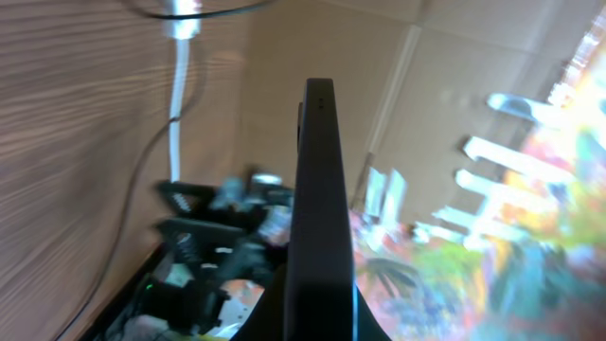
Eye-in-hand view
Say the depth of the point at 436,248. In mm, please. 1107 mm
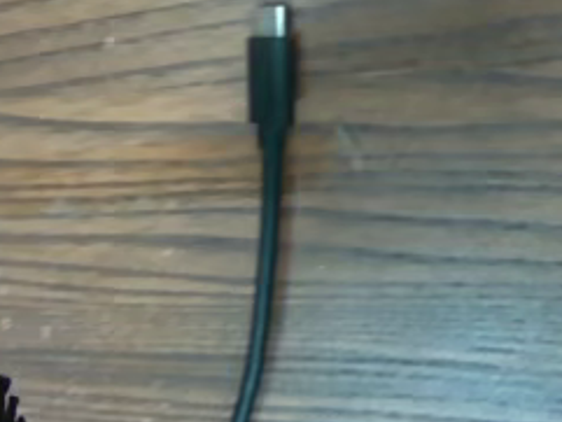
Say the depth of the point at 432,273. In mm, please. 184 mm
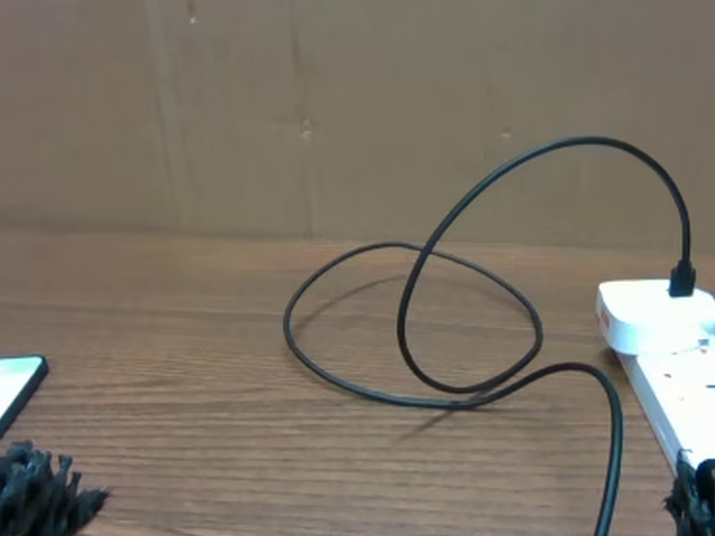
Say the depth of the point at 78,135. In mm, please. 669 mm
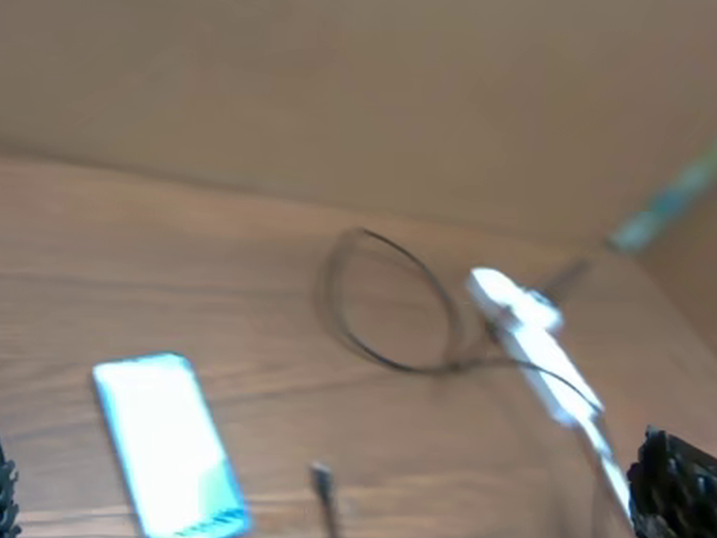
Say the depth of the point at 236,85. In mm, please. 631 mm
